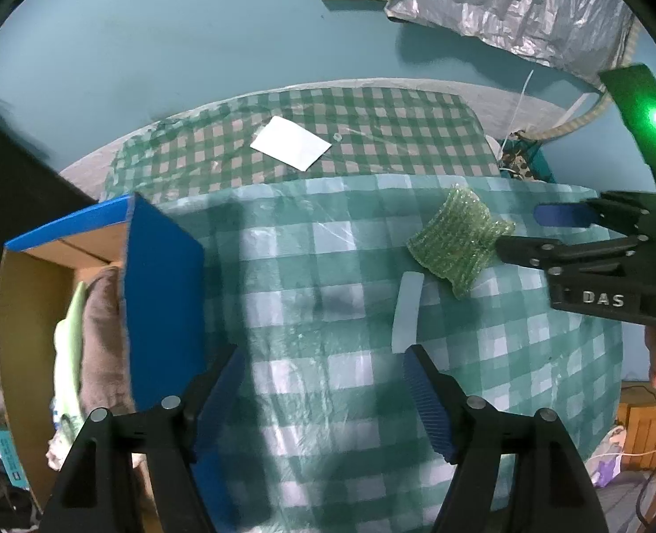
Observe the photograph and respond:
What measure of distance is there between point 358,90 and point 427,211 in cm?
62.2

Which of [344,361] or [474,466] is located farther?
[344,361]

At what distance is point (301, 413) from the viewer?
7.97 inches

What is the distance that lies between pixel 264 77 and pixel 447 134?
539 millimetres

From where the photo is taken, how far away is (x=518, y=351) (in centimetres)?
21.7

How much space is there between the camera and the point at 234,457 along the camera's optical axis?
188 millimetres

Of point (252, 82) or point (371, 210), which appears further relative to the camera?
point (252, 82)

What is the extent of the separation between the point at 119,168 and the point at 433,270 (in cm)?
90.5

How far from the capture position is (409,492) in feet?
0.596

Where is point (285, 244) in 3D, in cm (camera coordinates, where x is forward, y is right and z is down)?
(23.9, -3.7, -2.0)

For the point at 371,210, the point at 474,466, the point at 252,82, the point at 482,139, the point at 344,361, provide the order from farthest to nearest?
the point at 482,139
the point at 252,82
the point at 371,210
the point at 344,361
the point at 474,466

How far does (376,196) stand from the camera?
25.3cm

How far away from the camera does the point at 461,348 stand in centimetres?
21.9

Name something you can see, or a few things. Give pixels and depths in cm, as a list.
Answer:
- open blue cardboard box (160, 296): 15.1 cm
- white paper (290, 143): 63.8 cm
- white foam strip (407, 311): 21.8 cm
- brown cloth (101, 340): 13.8 cm
- darker checked cloth (368, 132): 66.8 cm

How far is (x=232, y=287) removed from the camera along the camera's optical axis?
227 mm

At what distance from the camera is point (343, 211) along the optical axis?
0.814 feet

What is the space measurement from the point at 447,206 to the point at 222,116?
693 millimetres

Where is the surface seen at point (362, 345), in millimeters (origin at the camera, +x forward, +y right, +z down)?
(219, 29, 66)
